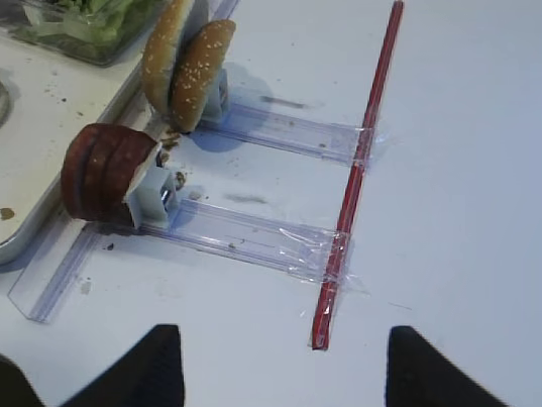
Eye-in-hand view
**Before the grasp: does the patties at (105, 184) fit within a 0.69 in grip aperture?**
No.

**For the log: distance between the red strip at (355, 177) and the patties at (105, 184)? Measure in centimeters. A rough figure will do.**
About 18 cm.

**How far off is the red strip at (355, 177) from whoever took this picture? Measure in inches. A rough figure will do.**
About 14 in.

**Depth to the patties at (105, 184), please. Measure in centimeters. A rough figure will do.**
About 28 cm.

